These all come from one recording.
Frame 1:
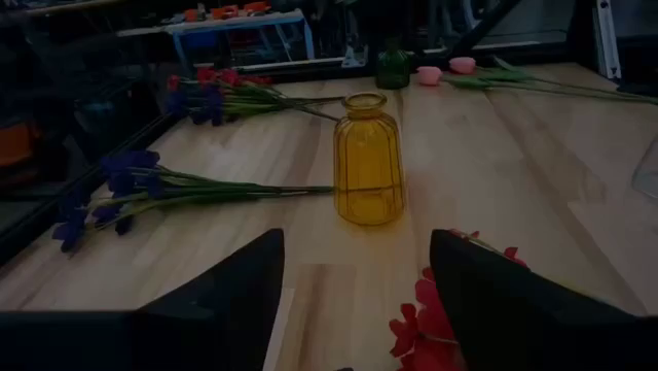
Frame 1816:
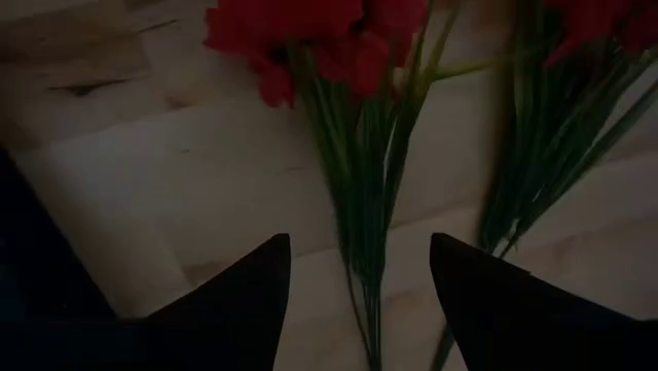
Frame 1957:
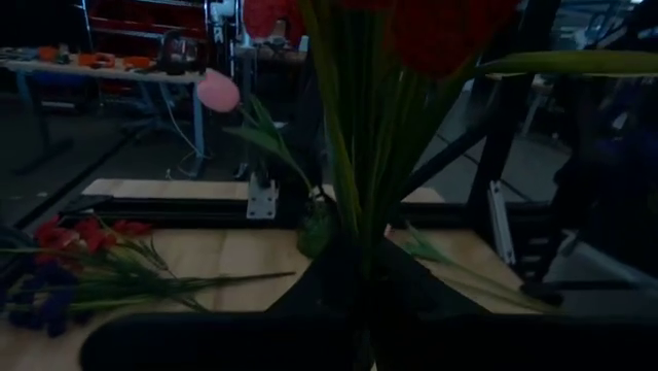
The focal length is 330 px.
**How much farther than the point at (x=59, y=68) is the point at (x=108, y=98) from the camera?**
Approximately 125.0 cm.

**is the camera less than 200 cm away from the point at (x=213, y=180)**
No.

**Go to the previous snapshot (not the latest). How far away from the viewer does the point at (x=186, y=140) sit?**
It's 15.4 cm away.

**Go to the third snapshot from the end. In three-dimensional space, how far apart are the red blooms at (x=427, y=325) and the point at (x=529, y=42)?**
My estimate is 71.4 cm.

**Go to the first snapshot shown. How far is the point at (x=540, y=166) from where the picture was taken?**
Close to 35.5 cm.

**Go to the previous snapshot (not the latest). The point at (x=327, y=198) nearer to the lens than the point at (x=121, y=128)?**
No.

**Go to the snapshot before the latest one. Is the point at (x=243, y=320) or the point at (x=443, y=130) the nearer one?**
Closer: the point at (x=243, y=320)

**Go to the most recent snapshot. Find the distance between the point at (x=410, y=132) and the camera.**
Looks like 8.5 cm.

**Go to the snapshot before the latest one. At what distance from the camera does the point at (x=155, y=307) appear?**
It's about 18.5 cm away.

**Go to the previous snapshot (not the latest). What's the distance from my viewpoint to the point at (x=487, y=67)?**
It's about 16.3 cm away.

